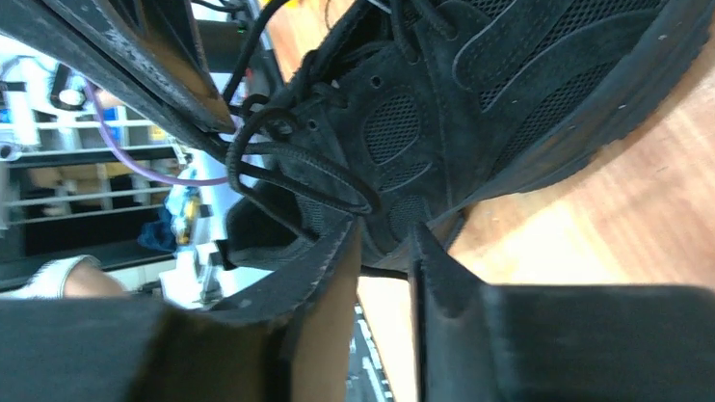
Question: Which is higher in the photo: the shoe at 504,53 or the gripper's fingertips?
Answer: the shoe at 504,53

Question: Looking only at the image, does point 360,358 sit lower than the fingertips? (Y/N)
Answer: Y

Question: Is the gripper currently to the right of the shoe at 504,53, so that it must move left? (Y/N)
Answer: N

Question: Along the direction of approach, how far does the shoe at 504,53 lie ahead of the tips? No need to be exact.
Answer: 3 centimetres

